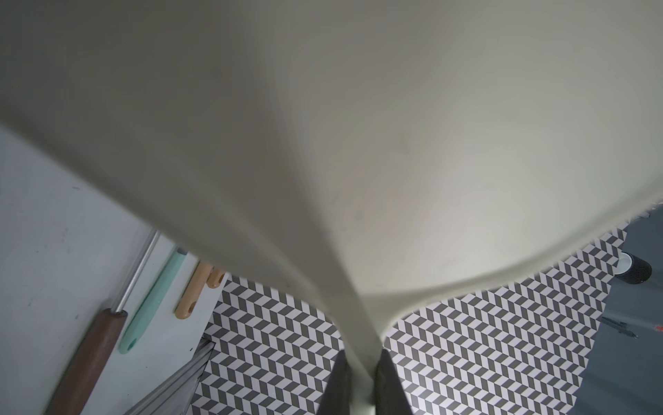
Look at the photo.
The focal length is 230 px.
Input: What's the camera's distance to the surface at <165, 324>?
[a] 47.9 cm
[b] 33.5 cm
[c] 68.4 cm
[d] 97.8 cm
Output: [b]
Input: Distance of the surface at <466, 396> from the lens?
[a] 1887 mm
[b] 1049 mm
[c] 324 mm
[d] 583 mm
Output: [d]
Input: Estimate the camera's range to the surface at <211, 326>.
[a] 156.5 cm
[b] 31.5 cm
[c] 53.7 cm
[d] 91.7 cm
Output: [c]
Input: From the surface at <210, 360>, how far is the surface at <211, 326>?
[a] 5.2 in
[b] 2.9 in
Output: [b]
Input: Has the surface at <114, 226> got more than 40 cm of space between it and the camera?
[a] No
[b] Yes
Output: [a]
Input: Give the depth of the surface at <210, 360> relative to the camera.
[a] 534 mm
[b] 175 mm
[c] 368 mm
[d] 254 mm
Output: [a]
